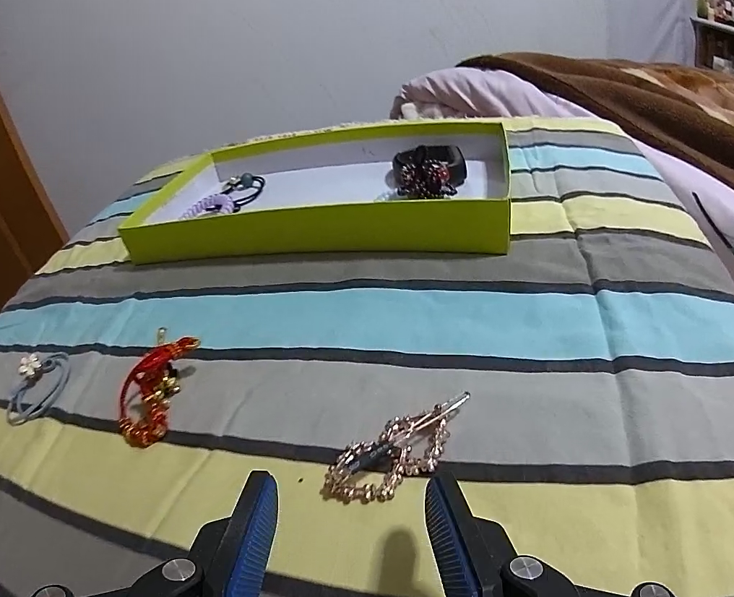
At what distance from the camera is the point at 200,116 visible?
1217 mm

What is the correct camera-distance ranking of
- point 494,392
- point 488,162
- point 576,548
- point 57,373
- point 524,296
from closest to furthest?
point 576,548 < point 494,392 < point 524,296 < point 57,373 < point 488,162

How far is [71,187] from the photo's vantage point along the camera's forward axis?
1169 mm

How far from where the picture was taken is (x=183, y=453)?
0.557ft

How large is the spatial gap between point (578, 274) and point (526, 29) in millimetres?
1577

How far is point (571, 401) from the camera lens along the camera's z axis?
0.159 m

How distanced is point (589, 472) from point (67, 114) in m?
1.481

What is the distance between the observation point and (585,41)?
4.673 feet

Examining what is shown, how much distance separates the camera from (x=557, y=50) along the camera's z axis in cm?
142.5

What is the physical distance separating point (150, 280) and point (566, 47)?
5.823 ft

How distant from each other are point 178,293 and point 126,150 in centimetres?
119.4

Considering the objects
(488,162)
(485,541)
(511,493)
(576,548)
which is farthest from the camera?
(488,162)

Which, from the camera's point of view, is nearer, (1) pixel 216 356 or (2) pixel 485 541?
(2) pixel 485 541

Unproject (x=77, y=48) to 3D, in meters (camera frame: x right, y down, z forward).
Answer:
(-0.815, -0.784, 0.949)

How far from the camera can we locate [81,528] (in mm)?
143

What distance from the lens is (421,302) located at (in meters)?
0.221

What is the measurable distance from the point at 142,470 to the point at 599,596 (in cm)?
17.8

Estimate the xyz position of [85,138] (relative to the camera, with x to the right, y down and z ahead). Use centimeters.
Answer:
(-84.3, -53.2, 110.9)

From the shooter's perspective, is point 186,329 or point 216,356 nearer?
point 216,356

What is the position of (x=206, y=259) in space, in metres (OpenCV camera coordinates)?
(-0.112, -0.030, 0.299)

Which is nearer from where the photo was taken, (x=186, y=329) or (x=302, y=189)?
(x=186, y=329)

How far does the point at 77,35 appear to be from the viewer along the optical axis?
3.042 ft

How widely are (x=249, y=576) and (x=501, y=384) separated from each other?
0.126 metres
